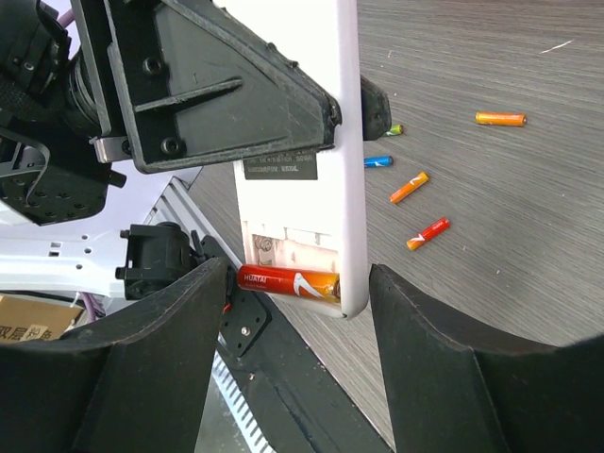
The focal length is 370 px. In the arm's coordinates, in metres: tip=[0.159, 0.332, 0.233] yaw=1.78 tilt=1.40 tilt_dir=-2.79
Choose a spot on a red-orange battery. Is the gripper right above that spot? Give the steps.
Red-orange battery: pixel (288, 282)
Going straight down, the gripper lands at: (296, 270)
Gap right in the picture ≈ 0.007 m, after correcting for the viewing angle (in raw pixels, the point is left of the landing spot)
Gap up in the picture ≈ -0.010 m
Picture right, in the arm's axes = (cos(yaw), sin(yaw)) = (cos(1.78), sin(1.78)) = (-0.208, 0.978)
Picture up, in the arm's axes = (-sin(yaw), cos(yaw)) = (-0.978, -0.208)
Move = gap right × picture right + gap up × picture up = 0.007 × (-0.208, 0.978) + (-0.010) × (-0.978, -0.208) = (0.008, 0.009) m
Goal = tip + move = (0.159, 0.332) + (0.008, 0.009) = (0.167, 0.341) m
Length of the move = √(0.008² + 0.009²) = 0.012 m
Lined up (within 0.02 m)? 0.012 < 0.02, so yes
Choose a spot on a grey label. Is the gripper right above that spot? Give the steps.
Grey label: pixel (293, 165)
Going straight down, the gripper lands at: (296, 270)
Gap right in the picture ≈ 0.027 m
Gap up in the picture ≈ 0.021 m
Picture right, in the arm's axes = (cos(yaw), sin(yaw)) = (cos(1.78), sin(1.78)) = (-0.208, 0.978)
Picture up, in the arm's axes = (-sin(yaw), cos(yaw)) = (-0.978, -0.208)
Move = gap right × picture right + gap up × picture up = 0.027 × (-0.208, 0.978) + 0.021 × (-0.978, -0.208) = (-0.026, 0.022) m
Goal = tip + move = (0.159, 0.332) + (-0.026, 0.022) = (0.133, 0.354) m
Length of the move = √((-0.026)² + 0.022²) = 0.034 m
Lined up (within 0.02 m)? 0.034 ≥ 0.02, so no
